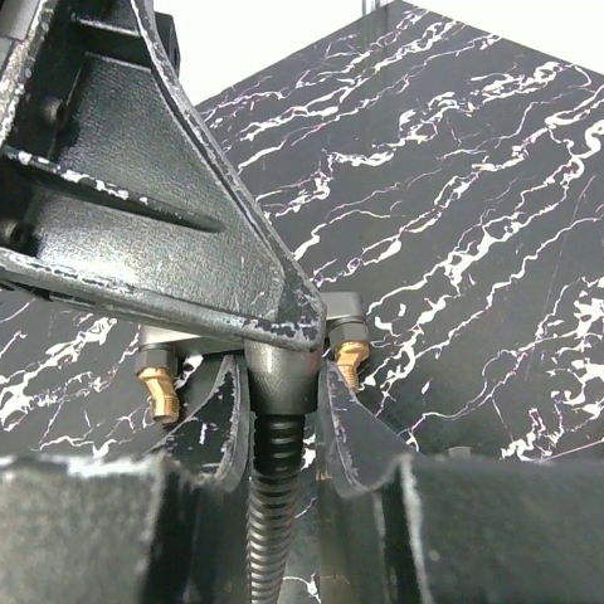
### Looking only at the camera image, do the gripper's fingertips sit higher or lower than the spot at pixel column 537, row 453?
In the camera image, the gripper's fingertips appear higher than the spot at pixel column 537, row 453.

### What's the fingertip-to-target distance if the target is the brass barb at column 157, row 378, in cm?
Approximately 23.1 centimeters.

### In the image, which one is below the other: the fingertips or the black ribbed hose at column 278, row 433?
In the image, the black ribbed hose at column 278, row 433 is below the fingertips.

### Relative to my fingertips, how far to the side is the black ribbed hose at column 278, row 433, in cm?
0.3 centimeters left, approximately.

